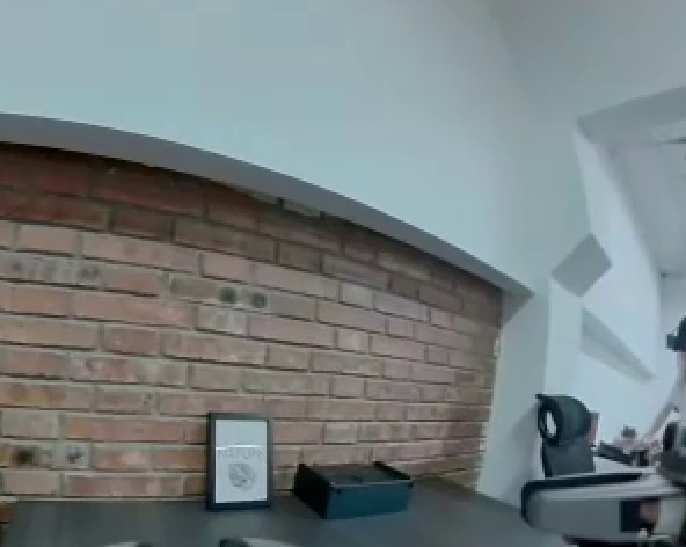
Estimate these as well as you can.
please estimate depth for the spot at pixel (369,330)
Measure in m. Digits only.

0.97

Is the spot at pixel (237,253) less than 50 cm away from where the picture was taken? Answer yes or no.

no

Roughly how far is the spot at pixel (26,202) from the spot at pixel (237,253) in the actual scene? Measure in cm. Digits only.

44

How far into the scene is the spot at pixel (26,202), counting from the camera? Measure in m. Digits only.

0.48

